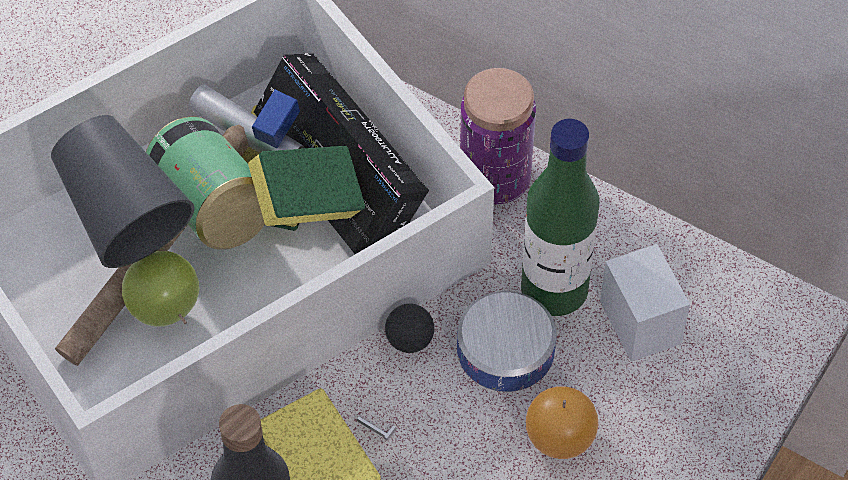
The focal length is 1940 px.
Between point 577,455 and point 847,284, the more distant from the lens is point 847,284.
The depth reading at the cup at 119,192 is 158 cm.
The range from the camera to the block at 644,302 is 163 cm.
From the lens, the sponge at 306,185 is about 165 cm away.
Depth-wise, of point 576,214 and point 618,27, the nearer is point 576,214.
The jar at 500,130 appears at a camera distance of 167 cm.
